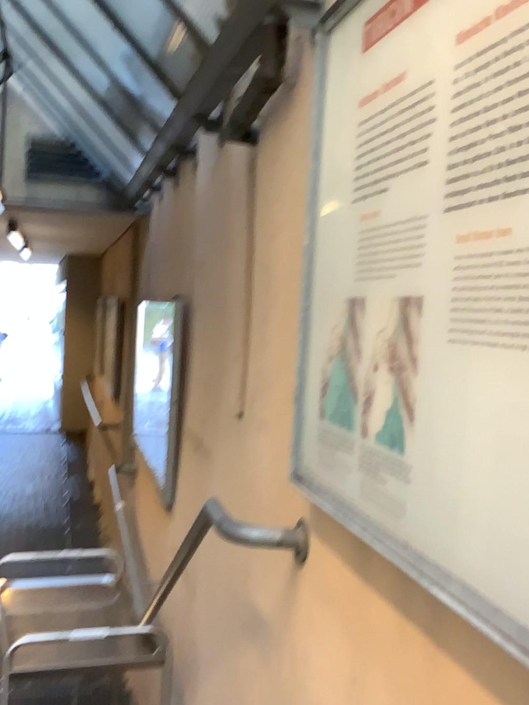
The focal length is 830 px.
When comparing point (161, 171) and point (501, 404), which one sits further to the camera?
point (161, 171)

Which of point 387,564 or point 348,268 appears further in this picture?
point 348,268

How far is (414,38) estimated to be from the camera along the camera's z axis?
117 cm

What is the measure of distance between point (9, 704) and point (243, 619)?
2.37 m

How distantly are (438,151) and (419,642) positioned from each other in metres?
0.66

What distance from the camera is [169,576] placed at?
2.39 metres

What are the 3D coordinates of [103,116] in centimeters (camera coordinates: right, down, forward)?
(-73, -107, 377)

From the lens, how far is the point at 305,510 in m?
1.70

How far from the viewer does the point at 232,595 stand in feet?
7.50

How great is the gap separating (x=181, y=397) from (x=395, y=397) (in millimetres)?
2286

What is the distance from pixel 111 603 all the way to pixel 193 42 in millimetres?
2192

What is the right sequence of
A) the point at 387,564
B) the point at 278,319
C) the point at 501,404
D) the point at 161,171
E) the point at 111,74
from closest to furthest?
1. the point at 501,404
2. the point at 387,564
3. the point at 278,319
4. the point at 111,74
5. the point at 161,171

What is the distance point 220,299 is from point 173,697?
1.42 m

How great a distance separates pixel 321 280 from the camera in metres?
1.51

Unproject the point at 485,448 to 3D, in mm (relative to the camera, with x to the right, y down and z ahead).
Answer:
(245, 106, 933)

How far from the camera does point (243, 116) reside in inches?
88.1

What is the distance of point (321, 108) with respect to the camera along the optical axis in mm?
1546

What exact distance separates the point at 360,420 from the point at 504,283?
1.45 feet

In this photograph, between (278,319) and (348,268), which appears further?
(278,319)

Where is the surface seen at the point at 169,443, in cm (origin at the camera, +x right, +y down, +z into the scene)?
(-40, 39, 354)

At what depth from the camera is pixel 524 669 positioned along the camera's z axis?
2.95 feet

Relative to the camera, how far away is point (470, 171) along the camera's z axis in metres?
1.00

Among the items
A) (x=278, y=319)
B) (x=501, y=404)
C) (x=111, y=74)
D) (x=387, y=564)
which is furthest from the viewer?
(x=111, y=74)
